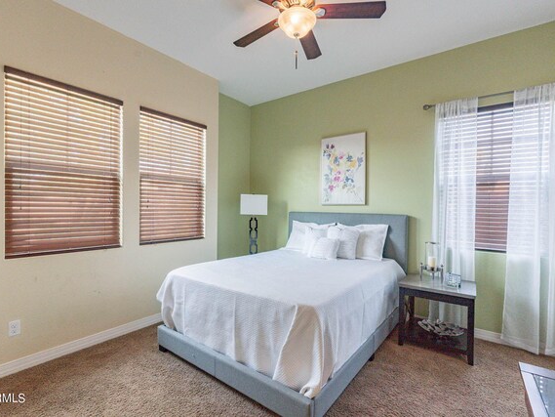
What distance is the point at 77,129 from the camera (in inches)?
98.4

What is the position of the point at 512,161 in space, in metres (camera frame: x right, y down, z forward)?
(2.21, -0.44, 2.74)

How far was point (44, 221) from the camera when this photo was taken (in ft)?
7.56

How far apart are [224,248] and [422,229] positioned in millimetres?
2752

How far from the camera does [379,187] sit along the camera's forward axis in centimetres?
357

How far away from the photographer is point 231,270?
8.25 feet

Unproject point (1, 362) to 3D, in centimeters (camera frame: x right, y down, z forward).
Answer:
(-212, 118, 208)

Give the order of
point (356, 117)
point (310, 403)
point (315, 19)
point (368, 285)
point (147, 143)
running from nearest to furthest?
1. point (310, 403)
2. point (315, 19)
3. point (368, 285)
4. point (147, 143)
5. point (356, 117)

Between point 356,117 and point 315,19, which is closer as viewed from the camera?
point 315,19

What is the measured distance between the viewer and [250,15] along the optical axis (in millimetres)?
2491

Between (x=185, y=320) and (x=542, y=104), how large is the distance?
3653mm

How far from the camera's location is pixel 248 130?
4848mm

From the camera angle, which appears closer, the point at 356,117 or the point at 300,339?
the point at 300,339

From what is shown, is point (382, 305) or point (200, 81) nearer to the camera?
point (382, 305)

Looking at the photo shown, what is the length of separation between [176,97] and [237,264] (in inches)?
83.8

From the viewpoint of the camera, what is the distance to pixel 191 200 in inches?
142

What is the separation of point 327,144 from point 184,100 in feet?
6.43

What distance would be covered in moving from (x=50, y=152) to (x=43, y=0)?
1.24 m

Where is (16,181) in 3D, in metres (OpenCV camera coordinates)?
(-2.07, -0.22, 2.15)

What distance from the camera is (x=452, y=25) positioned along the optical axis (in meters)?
2.67

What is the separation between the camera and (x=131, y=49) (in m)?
2.88

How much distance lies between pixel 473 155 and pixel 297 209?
2.24 meters

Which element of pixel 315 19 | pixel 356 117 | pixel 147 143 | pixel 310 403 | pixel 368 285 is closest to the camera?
pixel 310 403
